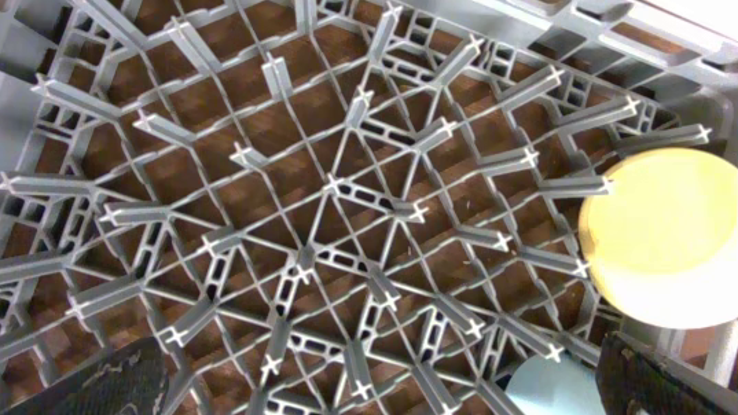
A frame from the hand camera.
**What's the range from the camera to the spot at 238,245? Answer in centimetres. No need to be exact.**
32 centimetres.

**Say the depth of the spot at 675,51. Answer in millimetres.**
301 millimetres.

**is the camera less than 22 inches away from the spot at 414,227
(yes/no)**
Yes.

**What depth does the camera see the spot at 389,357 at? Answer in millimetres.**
334 millimetres.

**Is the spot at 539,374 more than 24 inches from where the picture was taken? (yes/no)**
No.

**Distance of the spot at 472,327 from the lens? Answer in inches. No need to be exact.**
12 inches.

